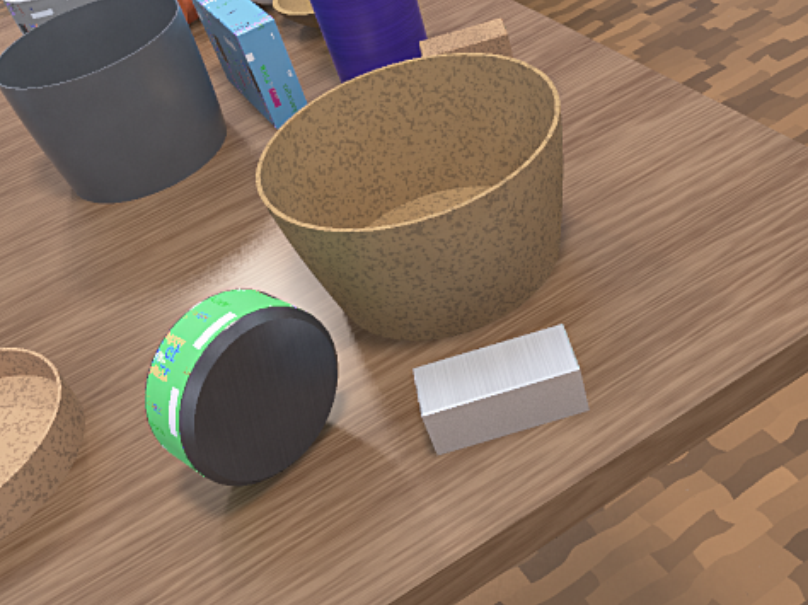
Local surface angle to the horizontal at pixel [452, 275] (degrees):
80°
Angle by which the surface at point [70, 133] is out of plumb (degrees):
3°
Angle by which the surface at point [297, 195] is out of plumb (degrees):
9°
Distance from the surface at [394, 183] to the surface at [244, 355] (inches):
8 in
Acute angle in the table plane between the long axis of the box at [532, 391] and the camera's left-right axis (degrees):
7°
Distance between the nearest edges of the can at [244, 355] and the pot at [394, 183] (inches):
1 in
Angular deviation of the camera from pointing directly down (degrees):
52°
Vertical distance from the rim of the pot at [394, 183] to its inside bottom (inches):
3 in
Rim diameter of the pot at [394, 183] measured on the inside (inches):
6 in
